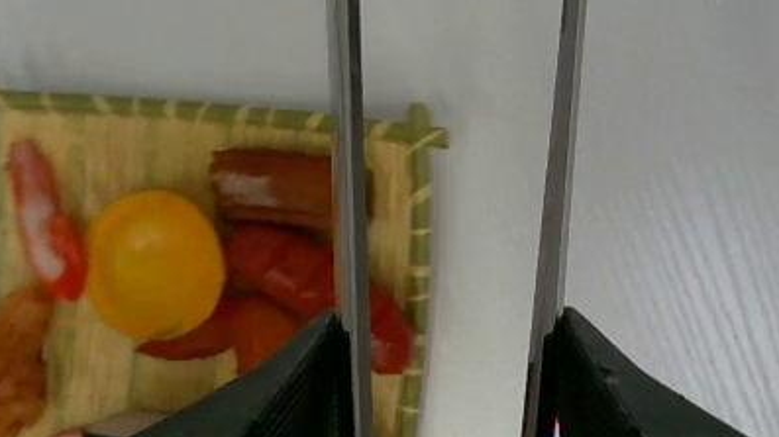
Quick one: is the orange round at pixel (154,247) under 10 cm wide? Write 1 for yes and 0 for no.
1
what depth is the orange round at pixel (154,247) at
Roughly 319 mm.
